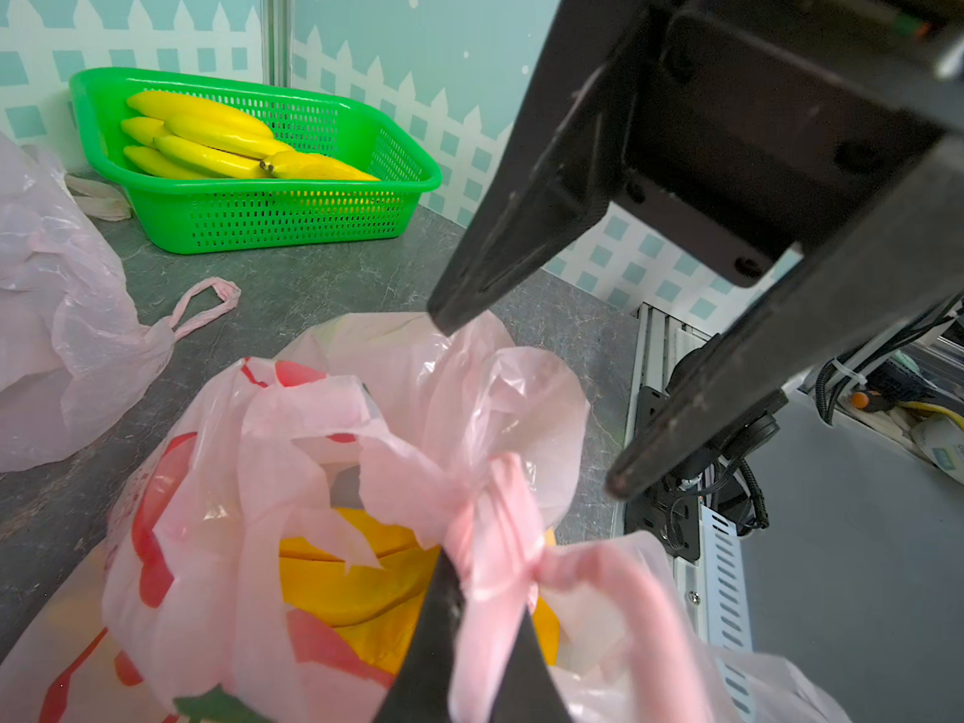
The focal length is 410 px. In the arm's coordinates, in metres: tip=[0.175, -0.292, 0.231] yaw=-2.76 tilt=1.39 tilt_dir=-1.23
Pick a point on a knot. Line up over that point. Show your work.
Knot: pixel (490, 520)
Spot straight below the gripper: below the picture
Error right in the picture ~ 0.000 m
Error up in the picture ~ 0.005 m
Picture right, in the arm's axes = (cos(yaw), sin(yaw)) = (cos(-2.76), sin(-2.76)) = (-0.928, -0.372)
Picture up, in the arm's axes = (-sin(yaw), cos(yaw)) = (0.372, -0.928)
Move = error right * picture right + error up * picture up = 0.000 * (-0.928, -0.372) + 0.005 * (0.372, -0.928) = (0.002, -0.005) m
New position = tip + move = (0.175, -0.292) + (0.002, -0.005) = (0.177, -0.297) m
Length of the move = sqrt(0.002**2 + (-0.005)**2) = 0.005 m
Lined up before the move (within 0.02 m)? 0.005 < 0.02, so yes
